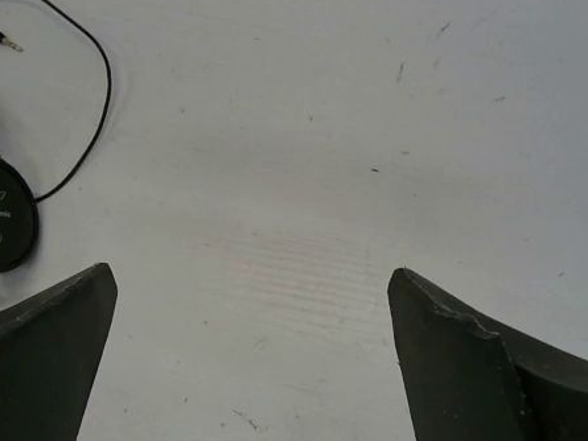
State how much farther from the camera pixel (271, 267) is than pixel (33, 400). 20 centimeters
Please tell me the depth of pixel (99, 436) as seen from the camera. 28 centimeters
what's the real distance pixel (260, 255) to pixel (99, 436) 13 centimeters
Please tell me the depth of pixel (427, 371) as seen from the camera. 12 centimeters
